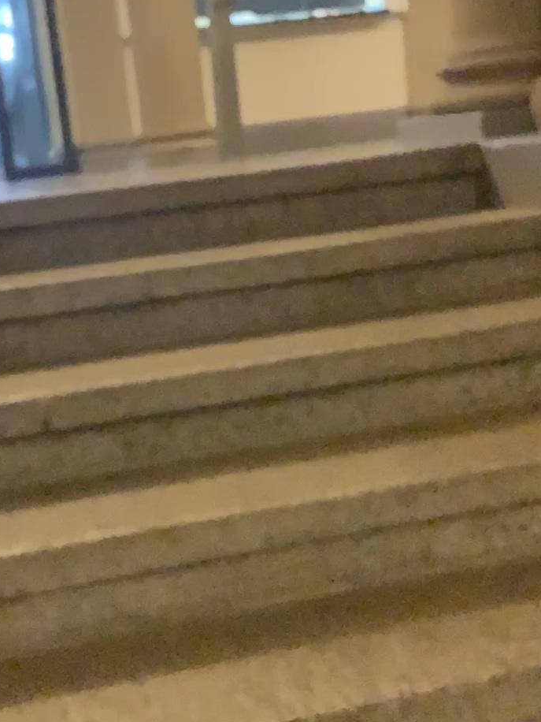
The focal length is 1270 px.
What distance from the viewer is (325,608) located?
1833 mm

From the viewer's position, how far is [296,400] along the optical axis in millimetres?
2191

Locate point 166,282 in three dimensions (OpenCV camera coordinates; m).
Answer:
(-0.21, -0.15, 2.49)

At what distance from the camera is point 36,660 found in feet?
5.64

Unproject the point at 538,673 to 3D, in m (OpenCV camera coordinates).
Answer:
(0.34, 0.39, 1.62)

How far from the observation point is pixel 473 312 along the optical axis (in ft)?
7.65

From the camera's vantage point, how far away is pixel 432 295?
99.5 inches

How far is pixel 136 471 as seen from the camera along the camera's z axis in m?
2.06

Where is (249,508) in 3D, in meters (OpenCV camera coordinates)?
(-0.03, 0.21, 1.83)

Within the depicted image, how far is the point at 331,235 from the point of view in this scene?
2.64 meters

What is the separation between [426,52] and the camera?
339 cm

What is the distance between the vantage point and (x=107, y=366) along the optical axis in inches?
87.2
